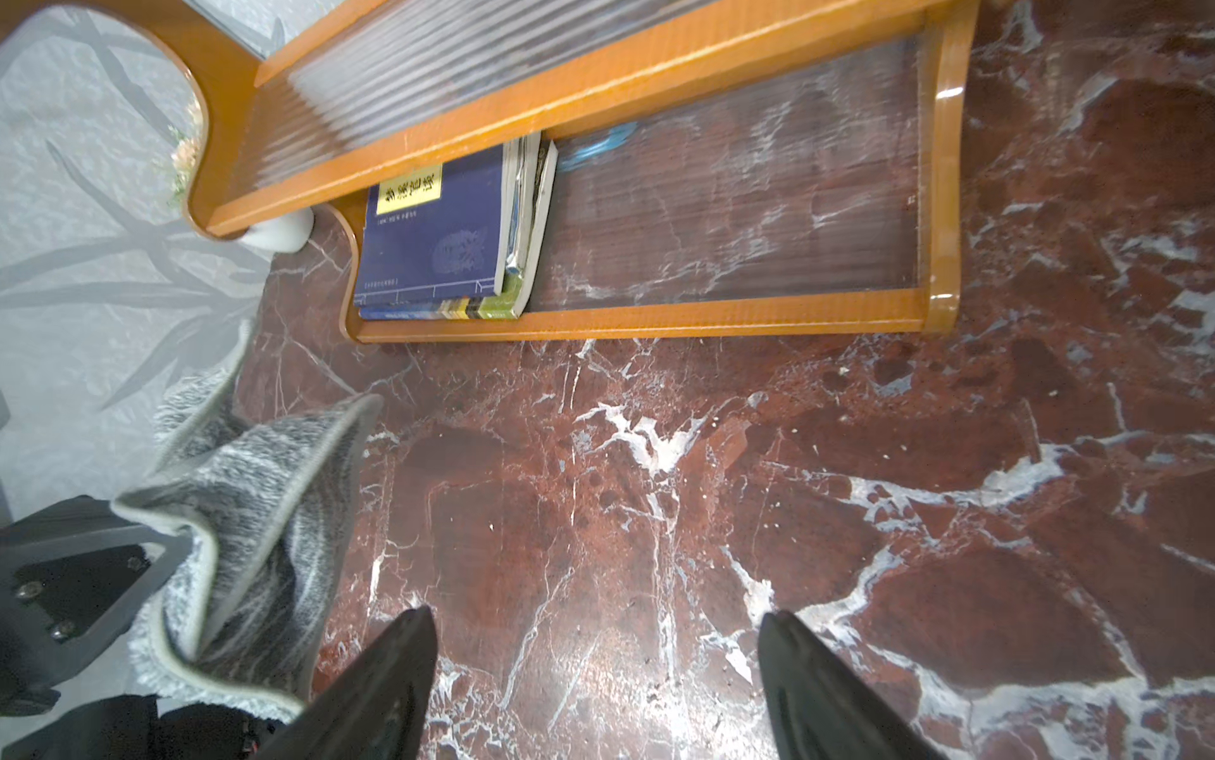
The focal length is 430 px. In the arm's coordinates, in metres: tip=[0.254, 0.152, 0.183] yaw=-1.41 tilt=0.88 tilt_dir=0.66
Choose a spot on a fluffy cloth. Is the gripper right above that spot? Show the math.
Fluffy cloth: at (255, 486)
Where the gripper would land: (754, 558)
Error right in the image ≈ -0.205 m
Error up in the image ≈ 0.033 m
Image right, in the arm's axes = (cos(yaw), sin(yaw)) = (cos(-1.41), sin(-1.41)) = (0.160, -0.987)
Image up, in the arm's axes = (-sin(yaw), cos(yaw)) = (0.987, 0.160)
Move = error right × image right + error up × image up = -0.205 × (0.160, -0.987) + 0.033 × (0.987, 0.160) = (0.000, 0.208) m
Target = tip + move = (0.254, 0.152) + (0.000, 0.208) = (0.254, 0.360) m
Distance to move = √(0.000² + 0.208²) = 0.208 m
Lined up (within 0.02 m)? 0.208 ≥ 0.02, so no
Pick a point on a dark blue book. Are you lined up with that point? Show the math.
Dark blue book: at (440, 212)
Where the gripper would land: (754, 558)
Error right in the image ≈ -0.231 m
Error up in the image ≈ 0.260 m
Image right, in the arm's axes = (cos(yaw), sin(yaw)) = (cos(-1.41), sin(-1.41)) = (0.160, -0.987)
Image up, in the arm's axes = (-sin(yaw), cos(yaw)) = (0.987, 0.160)
Move = error right × image right + error up × image up = -0.231 × (0.160, -0.987) + 0.260 × (0.987, 0.160) = (0.220, 0.270) m
Target = tip + move = (0.254, 0.152) + (0.220, 0.270) = (0.474, 0.422) m
Distance to move = √(0.220² + 0.270²) = 0.348 m
Lined up (within 0.02 m)? 0.348 ≥ 0.02, so no
